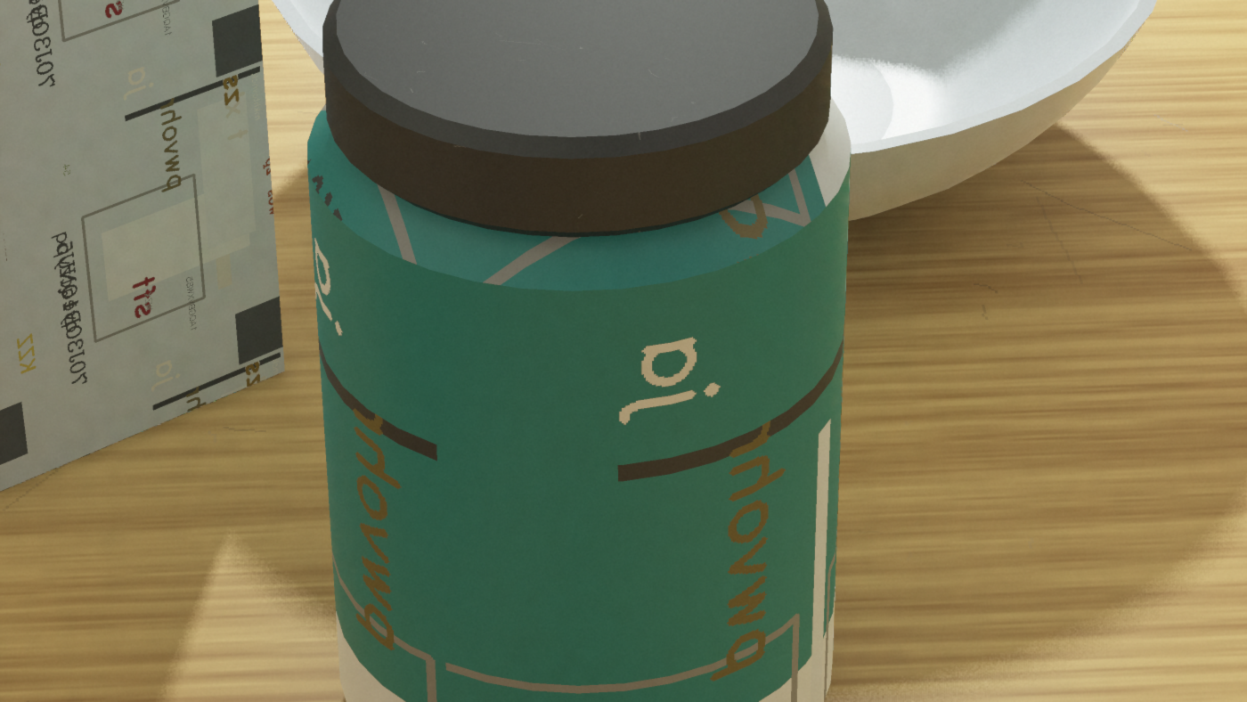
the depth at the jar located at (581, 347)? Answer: 18.2 inches
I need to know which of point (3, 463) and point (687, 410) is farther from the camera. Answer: point (3, 463)
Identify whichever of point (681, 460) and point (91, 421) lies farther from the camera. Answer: point (91, 421)
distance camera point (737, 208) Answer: 18.3 inches
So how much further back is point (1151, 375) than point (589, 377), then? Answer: 5.7 inches
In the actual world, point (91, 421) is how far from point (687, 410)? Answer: 6.0 inches
